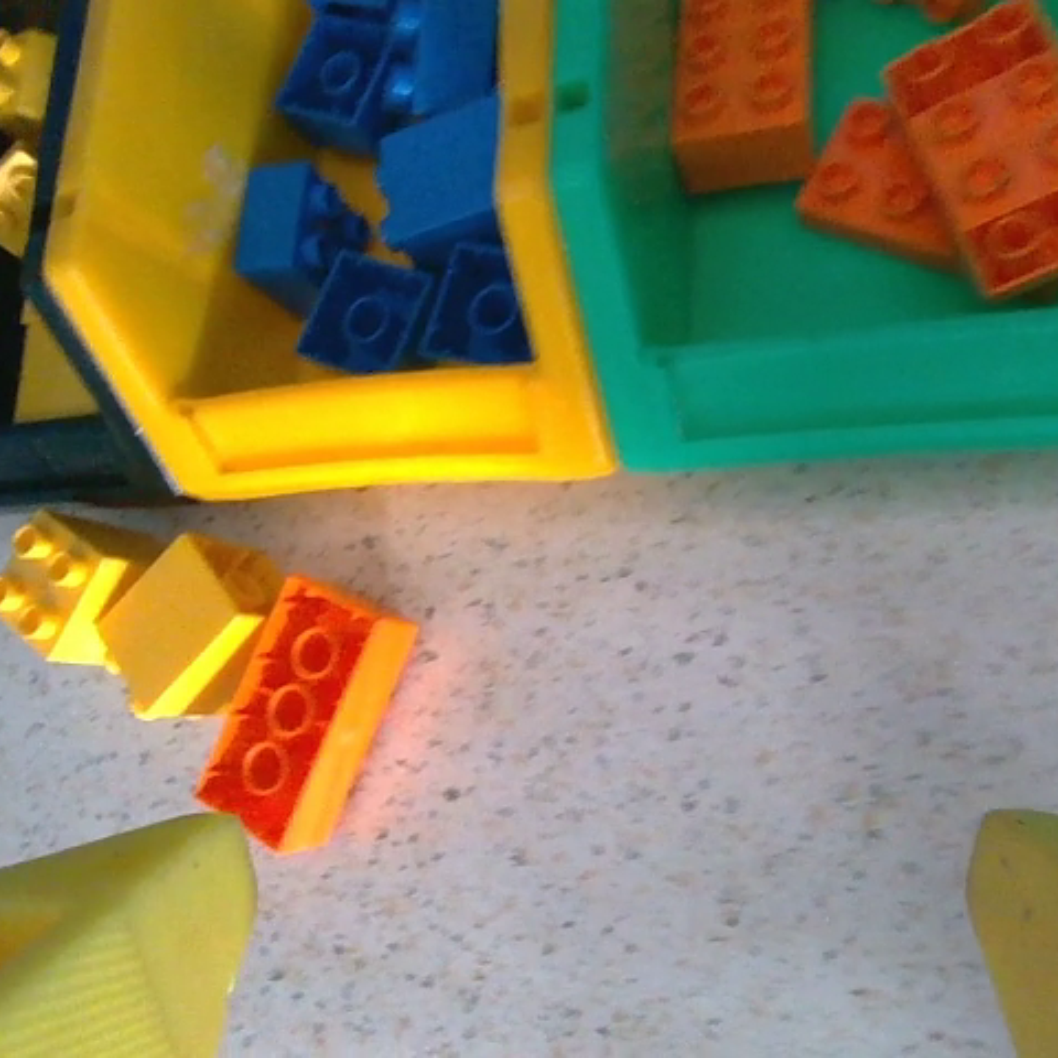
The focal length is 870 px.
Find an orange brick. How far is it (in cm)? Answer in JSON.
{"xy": [741, 122], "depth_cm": 19.9}
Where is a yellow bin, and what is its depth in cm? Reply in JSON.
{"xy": [175, 120], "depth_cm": 21.6}
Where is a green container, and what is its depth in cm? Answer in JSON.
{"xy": [757, 380], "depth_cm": 17.4}
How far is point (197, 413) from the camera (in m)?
0.211
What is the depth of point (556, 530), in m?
0.229
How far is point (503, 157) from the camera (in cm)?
15.9
